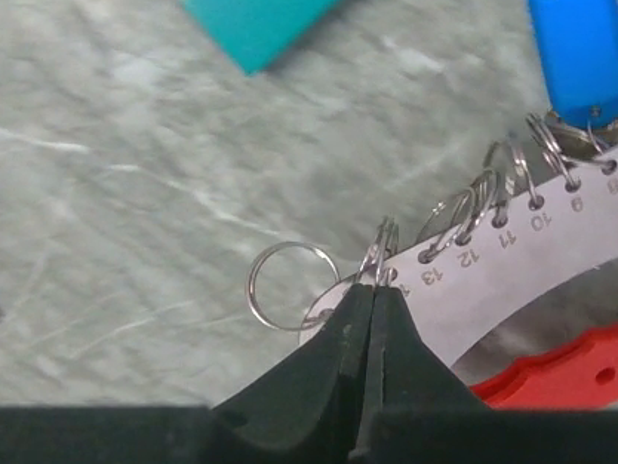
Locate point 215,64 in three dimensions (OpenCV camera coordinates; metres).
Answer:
(-0.025, -0.046, 0.182)

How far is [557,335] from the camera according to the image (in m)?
0.197

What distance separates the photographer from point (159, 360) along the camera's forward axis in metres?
0.226

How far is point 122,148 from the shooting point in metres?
0.196

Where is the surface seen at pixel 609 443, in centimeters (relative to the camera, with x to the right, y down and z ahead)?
(1.5, 1.1, 3.0)

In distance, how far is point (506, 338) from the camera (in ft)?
0.655

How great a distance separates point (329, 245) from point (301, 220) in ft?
0.038

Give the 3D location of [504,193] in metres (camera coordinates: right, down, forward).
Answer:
(0.054, -0.011, 0.172)

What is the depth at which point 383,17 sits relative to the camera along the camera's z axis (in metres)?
0.169

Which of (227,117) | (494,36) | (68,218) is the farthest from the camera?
(68,218)

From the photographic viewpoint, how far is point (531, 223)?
0.161 m

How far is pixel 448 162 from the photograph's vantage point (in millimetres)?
182

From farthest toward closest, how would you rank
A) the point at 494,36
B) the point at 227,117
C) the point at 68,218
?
the point at 68,218 > the point at 227,117 > the point at 494,36

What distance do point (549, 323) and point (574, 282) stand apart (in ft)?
0.052

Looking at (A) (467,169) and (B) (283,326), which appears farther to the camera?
(B) (283,326)

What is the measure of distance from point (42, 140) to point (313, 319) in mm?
97

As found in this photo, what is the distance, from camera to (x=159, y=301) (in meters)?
0.216

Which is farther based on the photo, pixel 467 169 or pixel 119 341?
pixel 119 341

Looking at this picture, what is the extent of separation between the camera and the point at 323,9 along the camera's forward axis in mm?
158

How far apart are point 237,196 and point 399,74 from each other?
0.060 meters

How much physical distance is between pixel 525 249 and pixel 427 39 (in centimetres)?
6.2

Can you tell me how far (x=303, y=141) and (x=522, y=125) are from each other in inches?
2.47

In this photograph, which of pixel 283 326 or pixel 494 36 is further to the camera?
pixel 283 326
